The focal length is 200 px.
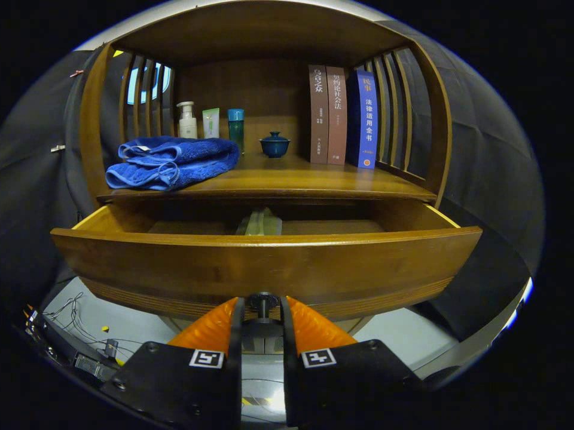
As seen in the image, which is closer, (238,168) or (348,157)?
(238,168)

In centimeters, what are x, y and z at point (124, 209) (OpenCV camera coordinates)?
(-26.0, -1.4, 23.5)

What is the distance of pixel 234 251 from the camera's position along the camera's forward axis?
0.133 meters

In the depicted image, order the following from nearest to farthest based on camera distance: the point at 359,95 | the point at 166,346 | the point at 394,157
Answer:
1. the point at 166,346
2. the point at 359,95
3. the point at 394,157

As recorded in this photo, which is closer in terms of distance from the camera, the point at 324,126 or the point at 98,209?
the point at 98,209

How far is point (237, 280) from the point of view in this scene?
0.145 meters

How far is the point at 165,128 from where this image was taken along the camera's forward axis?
15.66 inches

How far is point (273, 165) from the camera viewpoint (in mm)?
357

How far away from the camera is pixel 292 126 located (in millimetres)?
499

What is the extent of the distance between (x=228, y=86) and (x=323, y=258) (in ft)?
1.865

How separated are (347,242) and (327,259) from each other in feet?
0.070

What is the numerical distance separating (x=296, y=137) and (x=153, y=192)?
1.405 feet

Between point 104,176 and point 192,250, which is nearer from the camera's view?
point 192,250

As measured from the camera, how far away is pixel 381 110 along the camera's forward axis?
0.353 m

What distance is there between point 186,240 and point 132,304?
0.114m

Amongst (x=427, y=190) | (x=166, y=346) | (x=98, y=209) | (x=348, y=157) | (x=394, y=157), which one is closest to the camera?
(x=166, y=346)

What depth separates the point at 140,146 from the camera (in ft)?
0.758

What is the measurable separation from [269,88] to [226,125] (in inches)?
7.08

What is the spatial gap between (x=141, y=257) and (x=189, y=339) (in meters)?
0.098

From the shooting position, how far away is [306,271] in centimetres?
14.6

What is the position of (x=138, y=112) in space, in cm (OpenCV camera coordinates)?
(-29.3, -25.2, 25.8)

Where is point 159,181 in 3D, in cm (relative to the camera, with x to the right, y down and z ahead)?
(-15.6, -5.1, 20.3)

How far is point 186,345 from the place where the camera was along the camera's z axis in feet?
0.223
